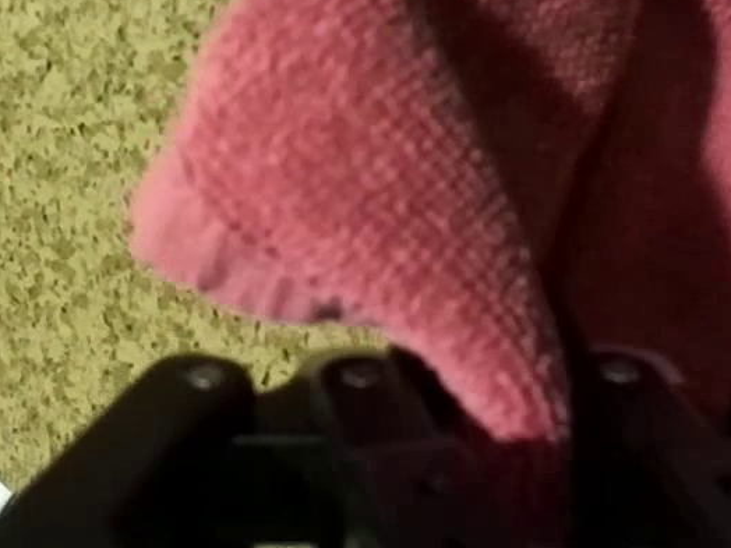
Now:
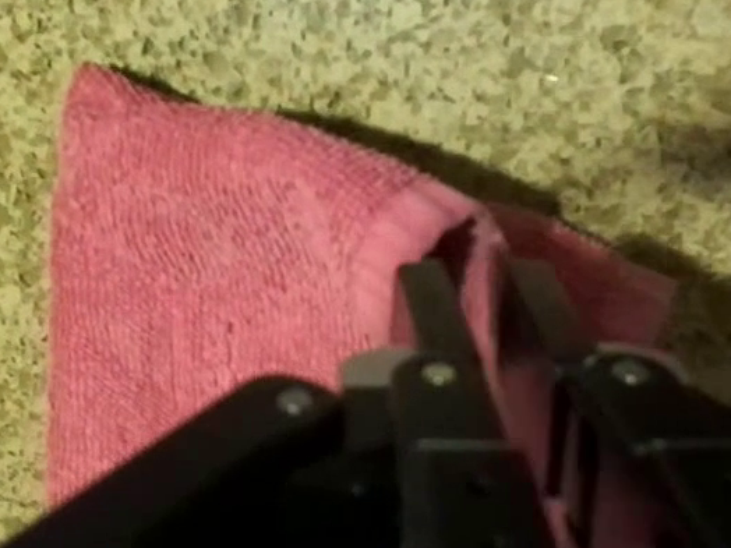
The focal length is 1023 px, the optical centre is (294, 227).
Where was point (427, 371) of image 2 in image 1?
on the gripper
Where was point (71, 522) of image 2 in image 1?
on the gripper
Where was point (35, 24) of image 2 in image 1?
out of view
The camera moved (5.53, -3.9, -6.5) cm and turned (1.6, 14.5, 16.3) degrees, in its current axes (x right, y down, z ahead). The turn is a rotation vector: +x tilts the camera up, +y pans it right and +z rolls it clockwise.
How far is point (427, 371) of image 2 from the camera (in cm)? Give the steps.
Match in image 1: it moves with the camera, so can't triangulate
Estimated depth ≈ 12.9 cm
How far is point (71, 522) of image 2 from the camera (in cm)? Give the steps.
Match in image 1: it moves with the camera, so can't triangulate
Estimated depth ≈ 9.8 cm
